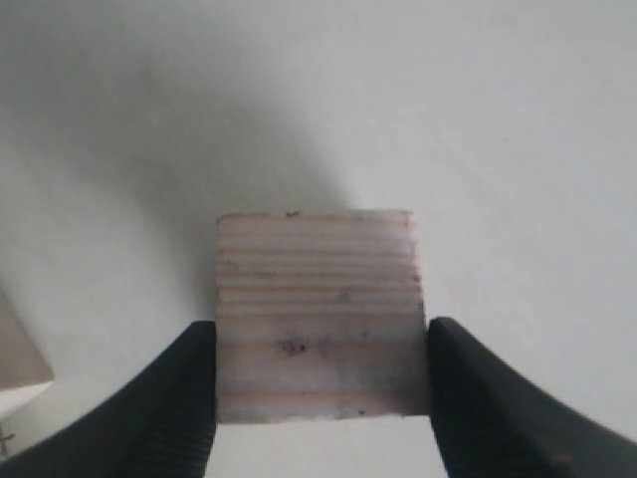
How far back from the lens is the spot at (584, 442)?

2.7 inches

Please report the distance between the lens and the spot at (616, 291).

7.0 inches

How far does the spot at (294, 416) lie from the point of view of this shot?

4.4 inches

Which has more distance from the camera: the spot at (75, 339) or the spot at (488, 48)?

The spot at (488, 48)

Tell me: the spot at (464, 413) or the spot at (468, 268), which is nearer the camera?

The spot at (464, 413)

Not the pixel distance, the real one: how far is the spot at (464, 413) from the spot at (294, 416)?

1.5 inches

